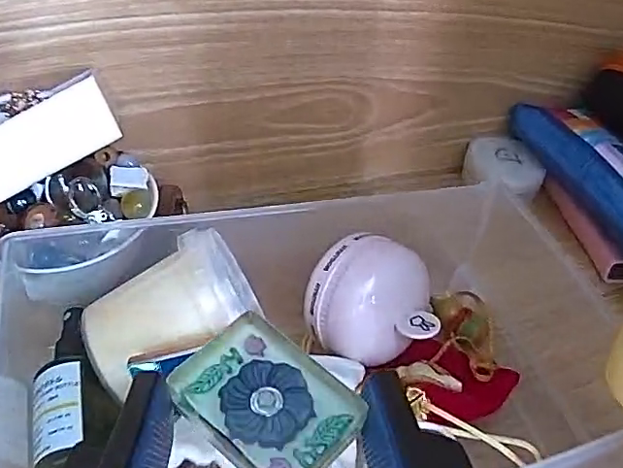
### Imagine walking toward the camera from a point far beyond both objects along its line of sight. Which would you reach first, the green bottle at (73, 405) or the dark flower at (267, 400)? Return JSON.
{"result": "the green bottle"}

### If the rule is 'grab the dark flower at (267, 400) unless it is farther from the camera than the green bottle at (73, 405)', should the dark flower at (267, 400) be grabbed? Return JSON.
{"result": "yes"}

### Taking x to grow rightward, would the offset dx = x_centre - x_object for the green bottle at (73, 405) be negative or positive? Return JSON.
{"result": "positive"}

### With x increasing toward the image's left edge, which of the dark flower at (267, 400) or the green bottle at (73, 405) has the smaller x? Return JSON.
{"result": "the dark flower"}

